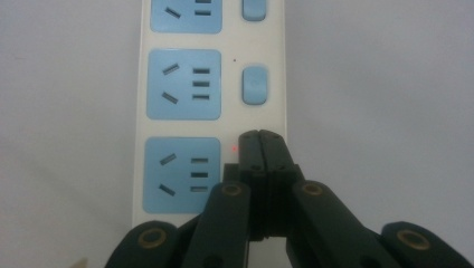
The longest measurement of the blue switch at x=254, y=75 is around 0.018 m.
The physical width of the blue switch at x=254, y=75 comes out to 0.011 m.
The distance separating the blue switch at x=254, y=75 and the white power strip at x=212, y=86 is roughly 0.020 m.
